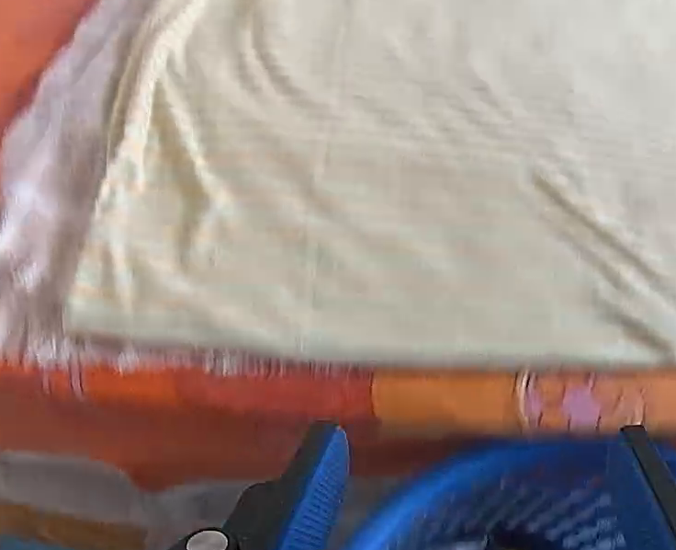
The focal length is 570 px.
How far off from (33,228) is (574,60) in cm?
30.6

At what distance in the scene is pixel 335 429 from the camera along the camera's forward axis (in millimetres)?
113

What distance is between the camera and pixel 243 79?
0.280 m

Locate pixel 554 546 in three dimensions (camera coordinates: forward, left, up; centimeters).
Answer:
(37.9, -15.9, -21.3)

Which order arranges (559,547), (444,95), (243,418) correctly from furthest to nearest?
1. (559,547)
2. (444,95)
3. (243,418)

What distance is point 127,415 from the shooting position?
0.702ft

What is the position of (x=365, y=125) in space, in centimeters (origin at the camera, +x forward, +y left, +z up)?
(26.3, -1.1, 7.1)

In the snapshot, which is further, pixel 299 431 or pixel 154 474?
pixel 154 474

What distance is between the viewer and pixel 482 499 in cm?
30.5

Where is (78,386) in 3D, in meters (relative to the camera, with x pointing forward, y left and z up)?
(0.210, 0.107, -0.043)

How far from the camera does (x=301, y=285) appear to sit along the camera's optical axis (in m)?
0.223

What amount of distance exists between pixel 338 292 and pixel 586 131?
157 mm

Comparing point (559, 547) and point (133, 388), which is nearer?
point (133, 388)

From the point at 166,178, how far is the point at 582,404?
0.665 ft

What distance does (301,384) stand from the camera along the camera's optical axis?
0.678ft

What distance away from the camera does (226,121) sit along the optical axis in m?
0.263

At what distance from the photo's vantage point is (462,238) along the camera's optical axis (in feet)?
0.766

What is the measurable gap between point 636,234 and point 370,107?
142 mm

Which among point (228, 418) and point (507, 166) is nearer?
point (228, 418)

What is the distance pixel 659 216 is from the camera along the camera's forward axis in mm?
240

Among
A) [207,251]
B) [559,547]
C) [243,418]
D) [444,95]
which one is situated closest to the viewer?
[243,418]

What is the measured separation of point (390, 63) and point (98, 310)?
0.191 m

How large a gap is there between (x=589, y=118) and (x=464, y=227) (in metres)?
0.107
